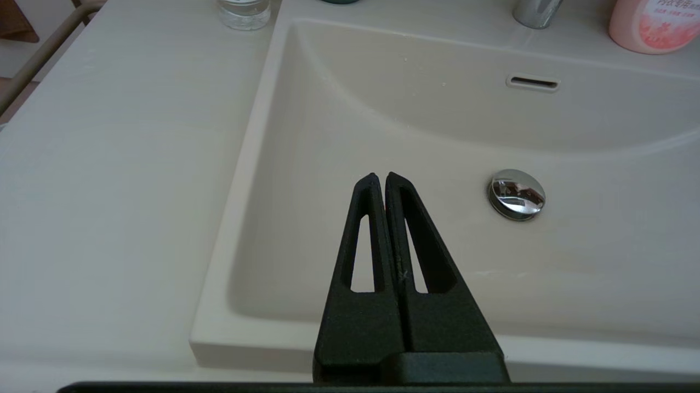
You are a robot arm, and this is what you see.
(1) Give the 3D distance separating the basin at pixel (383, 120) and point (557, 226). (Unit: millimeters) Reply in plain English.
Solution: The direct distance between the basin at pixel (383, 120) and point (557, 226) works out to 253 mm.
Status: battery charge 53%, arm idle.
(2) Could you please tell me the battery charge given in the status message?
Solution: The battery charge is 53%.
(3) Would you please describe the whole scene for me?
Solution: The view looks down on a pale rectangular sink beside a smooth white countertop, with a round shiny metal drain cover and a slot-shaped overflow opening. A pink bottle, part of a metal fixture and a clear container are partly visible along the top edge. The black jaws of a gripper reach in from the bottom.
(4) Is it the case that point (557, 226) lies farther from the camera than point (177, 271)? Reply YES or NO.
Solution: YES.
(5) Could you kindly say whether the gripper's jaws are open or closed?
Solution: Closed, or very nearly so.
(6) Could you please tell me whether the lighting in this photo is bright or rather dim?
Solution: The lighting is rather dim and soft.
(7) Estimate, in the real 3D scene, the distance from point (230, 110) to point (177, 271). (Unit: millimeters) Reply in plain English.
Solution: Between point (230, 110) and point (177, 271), the distance is 187 mm.
